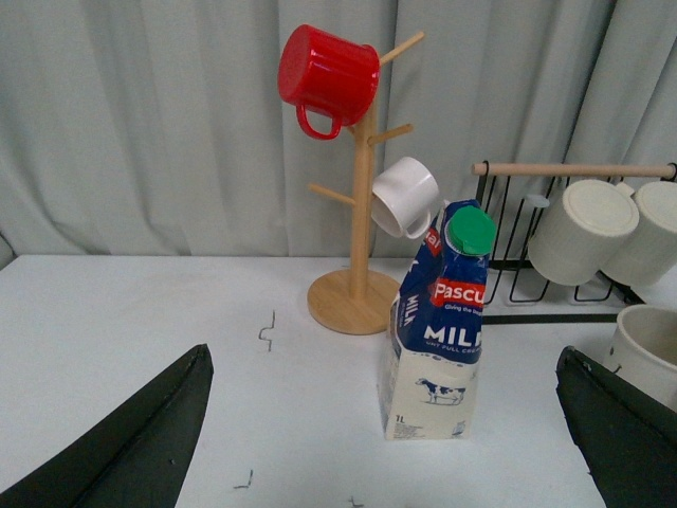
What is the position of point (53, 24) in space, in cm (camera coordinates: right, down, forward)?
(-29.3, -24.2, 43.1)

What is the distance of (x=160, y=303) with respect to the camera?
538 mm

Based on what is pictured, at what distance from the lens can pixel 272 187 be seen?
21.88 inches

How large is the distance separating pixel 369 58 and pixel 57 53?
1.112 ft

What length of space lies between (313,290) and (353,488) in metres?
0.26

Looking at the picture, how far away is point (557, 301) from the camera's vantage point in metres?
0.55

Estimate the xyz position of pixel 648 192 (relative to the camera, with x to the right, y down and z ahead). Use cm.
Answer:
(33.0, -7.3, 44.4)

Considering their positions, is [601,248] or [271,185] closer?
[601,248]

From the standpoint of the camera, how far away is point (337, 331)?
0.50m

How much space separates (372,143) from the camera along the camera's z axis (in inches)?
16.51

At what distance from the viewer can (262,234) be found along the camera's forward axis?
1.982 feet

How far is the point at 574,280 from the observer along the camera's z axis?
476mm

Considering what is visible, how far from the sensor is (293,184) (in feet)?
1.78

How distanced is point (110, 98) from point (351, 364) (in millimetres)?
405

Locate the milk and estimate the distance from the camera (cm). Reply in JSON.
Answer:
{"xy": [435, 316], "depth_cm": 29.0}

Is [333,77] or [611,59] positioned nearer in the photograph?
[333,77]

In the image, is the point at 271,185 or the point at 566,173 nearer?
the point at 566,173

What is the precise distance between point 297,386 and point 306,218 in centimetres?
24.1
